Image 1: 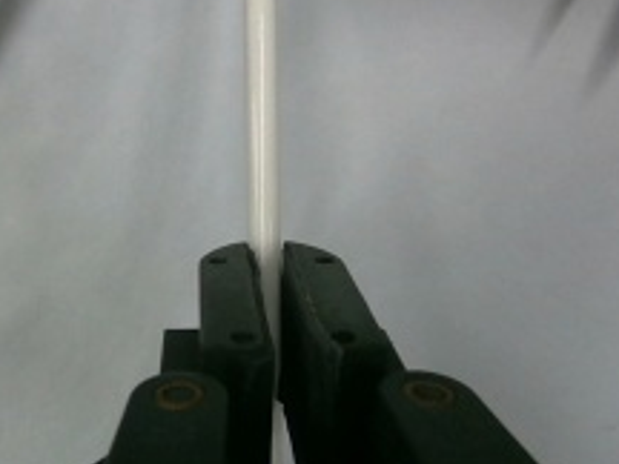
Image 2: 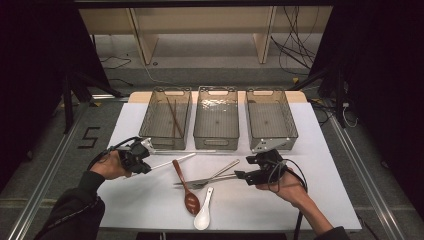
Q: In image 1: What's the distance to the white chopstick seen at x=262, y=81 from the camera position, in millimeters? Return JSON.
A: {"answer_mm": 92}
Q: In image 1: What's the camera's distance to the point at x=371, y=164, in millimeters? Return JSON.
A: {"answer_mm": 144}
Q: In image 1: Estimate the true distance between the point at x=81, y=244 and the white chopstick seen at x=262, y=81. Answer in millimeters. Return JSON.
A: {"answer_mm": 68}
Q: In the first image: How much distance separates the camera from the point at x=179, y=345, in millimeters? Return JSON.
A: {"answer_mm": 84}
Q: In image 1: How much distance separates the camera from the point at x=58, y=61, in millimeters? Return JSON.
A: {"answer_mm": 136}
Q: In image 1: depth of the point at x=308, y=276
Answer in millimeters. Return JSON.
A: {"answer_mm": 90}
